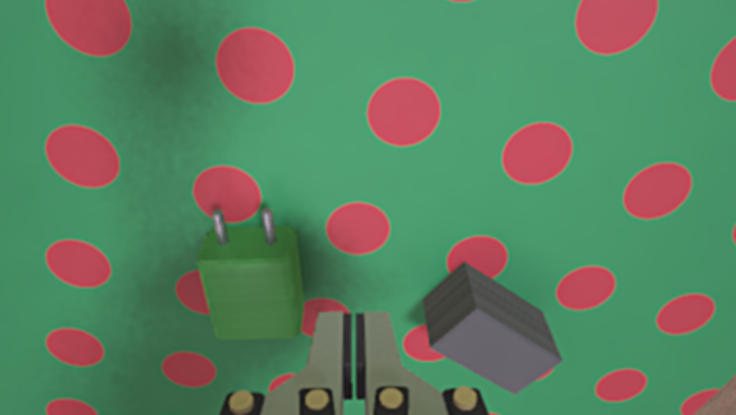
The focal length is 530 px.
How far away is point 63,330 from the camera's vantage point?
255mm

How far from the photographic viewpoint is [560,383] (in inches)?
11.11

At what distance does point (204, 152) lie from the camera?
204mm

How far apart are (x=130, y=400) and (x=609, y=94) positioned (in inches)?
10.88

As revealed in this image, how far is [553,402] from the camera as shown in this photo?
0.954ft

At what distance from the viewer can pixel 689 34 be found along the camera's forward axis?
181 millimetres

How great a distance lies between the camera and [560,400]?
0.290m

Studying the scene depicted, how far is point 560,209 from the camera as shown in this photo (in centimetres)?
22.0

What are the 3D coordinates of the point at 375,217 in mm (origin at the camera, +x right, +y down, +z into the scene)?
(3, 4, 221)

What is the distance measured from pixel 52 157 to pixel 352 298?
0.136m

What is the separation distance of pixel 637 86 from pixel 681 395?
0.192m

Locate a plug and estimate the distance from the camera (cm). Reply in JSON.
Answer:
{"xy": [252, 279], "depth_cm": 20.8}

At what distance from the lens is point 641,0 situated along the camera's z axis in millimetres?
175

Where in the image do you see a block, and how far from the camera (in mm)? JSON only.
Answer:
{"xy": [489, 330], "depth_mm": 213}

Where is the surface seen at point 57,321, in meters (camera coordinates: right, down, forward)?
(-0.147, 0.054, 0.252)
